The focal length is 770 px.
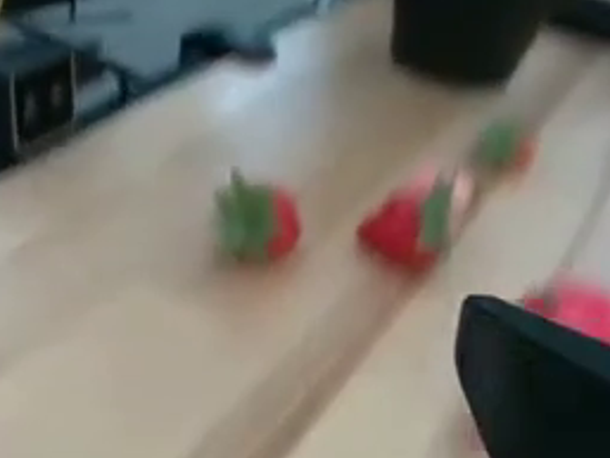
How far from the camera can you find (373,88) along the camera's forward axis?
0.50 m

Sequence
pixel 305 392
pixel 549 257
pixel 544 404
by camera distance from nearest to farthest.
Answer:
pixel 544 404, pixel 305 392, pixel 549 257

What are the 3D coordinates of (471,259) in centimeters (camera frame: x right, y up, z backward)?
(7.0, -1.3, -36.6)

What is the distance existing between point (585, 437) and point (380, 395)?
0.20 metres

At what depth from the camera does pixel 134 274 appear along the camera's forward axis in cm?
30.7

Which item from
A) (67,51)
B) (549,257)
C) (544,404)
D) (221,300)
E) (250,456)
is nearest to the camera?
(544,404)

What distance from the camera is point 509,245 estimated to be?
1.253 feet

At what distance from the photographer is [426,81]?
1.709ft

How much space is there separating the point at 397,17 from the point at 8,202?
0.30 meters

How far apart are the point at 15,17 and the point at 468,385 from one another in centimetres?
273.0

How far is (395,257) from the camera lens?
1.140 feet

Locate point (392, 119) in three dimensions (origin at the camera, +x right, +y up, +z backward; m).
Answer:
(0.048, 0.064, -0.467)

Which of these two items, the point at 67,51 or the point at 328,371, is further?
the point at 67,51

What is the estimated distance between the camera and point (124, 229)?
1.078 feet

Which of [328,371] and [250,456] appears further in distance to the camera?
[328,371]

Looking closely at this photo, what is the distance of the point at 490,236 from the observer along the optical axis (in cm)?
38.6

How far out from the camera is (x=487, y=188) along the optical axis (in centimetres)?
42.2

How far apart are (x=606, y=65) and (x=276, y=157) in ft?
1.02

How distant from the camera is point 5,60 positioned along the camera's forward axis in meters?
0.33

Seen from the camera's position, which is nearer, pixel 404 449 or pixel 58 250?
pixel 404 449

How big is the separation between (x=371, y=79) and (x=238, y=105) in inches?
4.13

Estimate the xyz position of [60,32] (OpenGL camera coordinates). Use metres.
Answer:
(-0.827, 0.674, -2.495)

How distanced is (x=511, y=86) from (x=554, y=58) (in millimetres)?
75
